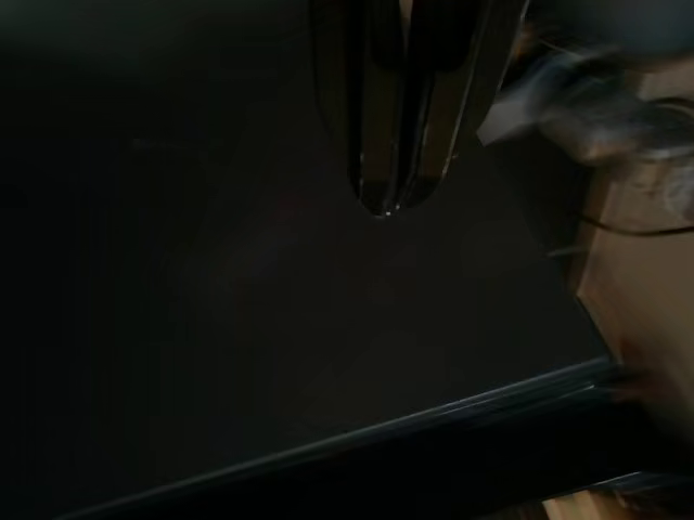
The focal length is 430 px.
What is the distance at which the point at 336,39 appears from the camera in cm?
6.5

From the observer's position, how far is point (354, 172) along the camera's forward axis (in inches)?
3.30

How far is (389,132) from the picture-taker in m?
0.076

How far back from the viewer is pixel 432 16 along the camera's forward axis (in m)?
0.063

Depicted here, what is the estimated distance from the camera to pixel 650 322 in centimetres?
81.9

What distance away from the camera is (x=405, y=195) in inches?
3.55

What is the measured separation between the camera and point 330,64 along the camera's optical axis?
6.8 cm

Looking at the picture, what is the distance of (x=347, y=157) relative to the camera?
0.081 meters

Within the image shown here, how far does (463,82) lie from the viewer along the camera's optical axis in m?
0.069

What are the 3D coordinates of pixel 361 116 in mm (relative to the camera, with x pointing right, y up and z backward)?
(2, 26, -74)
